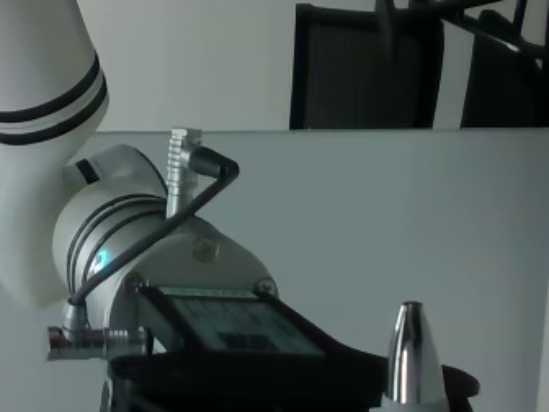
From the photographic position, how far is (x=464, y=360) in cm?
76.4

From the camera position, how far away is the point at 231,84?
8.181 ft

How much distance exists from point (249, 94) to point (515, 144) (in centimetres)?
178.2

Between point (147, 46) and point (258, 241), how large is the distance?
1802 millimetres

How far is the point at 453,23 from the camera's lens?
83.31 inches

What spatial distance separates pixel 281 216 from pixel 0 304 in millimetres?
223

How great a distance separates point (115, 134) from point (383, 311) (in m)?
0.24

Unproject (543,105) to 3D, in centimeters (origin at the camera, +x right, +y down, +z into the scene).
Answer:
(53.0, -19.9, 205.5)

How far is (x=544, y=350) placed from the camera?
72.3 centimetres

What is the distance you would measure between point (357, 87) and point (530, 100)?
1.117 ft

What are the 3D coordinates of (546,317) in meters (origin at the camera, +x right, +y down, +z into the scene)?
(0.189, 0.079, 0.719)

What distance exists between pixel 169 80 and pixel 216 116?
149mm

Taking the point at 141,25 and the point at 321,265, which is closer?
the point at 321,265

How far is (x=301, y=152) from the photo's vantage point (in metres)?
0.74

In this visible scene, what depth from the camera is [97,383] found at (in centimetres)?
75.0

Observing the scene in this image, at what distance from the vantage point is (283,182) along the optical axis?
74.1cm

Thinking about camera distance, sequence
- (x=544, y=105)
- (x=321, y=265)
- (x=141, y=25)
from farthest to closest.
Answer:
1. (x=141, y=25)
2. (x=544, y=105)
3. (x=321, y=265)

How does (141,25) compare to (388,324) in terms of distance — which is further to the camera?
(141,25)

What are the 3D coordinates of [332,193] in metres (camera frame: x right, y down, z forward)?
(0.043, -0.009, 0.744)

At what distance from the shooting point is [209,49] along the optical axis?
8.130 feet

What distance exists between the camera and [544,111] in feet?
6.75

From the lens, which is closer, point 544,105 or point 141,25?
point 544,105

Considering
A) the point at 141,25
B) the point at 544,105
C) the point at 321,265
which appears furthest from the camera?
the point at 141,25
